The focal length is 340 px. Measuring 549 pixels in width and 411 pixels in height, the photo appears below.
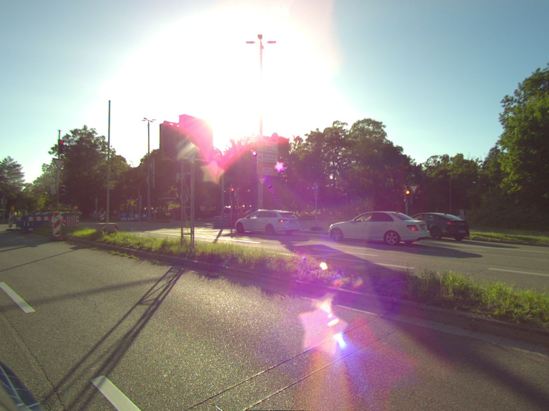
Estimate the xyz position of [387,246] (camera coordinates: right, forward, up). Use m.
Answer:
(4.64, 14.00, -1.63)

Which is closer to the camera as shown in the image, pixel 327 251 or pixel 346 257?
pixel 346 257

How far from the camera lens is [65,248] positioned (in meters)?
13.2

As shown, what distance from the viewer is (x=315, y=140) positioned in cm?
7030

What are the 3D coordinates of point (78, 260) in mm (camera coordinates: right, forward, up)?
(-5773, 10153, -1569)

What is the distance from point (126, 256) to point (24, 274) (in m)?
2.86

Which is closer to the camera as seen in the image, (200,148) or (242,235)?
(200,148)

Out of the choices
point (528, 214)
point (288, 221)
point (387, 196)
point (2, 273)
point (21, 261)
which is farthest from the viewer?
point (387, 196)

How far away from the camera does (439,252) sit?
12132 millimetres

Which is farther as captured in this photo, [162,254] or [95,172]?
[95,172]

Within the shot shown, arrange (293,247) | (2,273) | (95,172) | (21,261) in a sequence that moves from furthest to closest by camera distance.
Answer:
1. (95,172)
2. (293,247)
3. (21,261)
4. (2,273)

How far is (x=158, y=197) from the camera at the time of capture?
65.9m

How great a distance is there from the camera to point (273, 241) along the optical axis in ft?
52.0

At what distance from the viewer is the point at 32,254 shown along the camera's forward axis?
451 inches

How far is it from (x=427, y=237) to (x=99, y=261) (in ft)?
39.3

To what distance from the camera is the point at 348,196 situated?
236 ft

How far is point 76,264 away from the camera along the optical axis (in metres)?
9.43

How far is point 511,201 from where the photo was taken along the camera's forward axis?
28775 millimetres

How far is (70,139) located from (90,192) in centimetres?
1039

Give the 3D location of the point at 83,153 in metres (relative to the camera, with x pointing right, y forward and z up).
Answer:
(-37.91, 68.39, 10.08)

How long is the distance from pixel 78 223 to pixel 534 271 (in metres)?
19.0

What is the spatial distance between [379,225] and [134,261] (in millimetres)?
9698

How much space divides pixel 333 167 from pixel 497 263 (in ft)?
193
